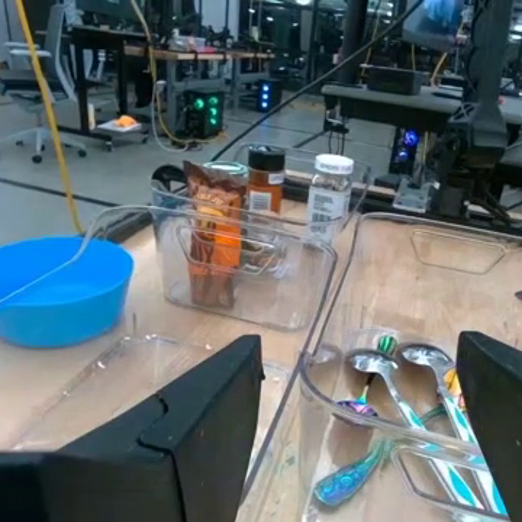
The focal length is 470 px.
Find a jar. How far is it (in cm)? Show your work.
Position in the image: (329, 187)
Edge pixels: (310, 194), (350, 201)
Span in the image = √((350 − 310)² + (201 − 194)²) = 41 px
True span ≈ 4.6 cm
Depth = focal length × true span ÷ span in the image = 470 × 4.6 ÷ 41 = 52.7 cm
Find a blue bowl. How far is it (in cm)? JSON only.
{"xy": [65, 311], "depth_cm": 33.9}
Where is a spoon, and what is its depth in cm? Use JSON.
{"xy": [374, 363], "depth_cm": 38.0}
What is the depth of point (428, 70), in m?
1.08
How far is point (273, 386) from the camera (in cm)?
34.4
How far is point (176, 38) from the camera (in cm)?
347.1
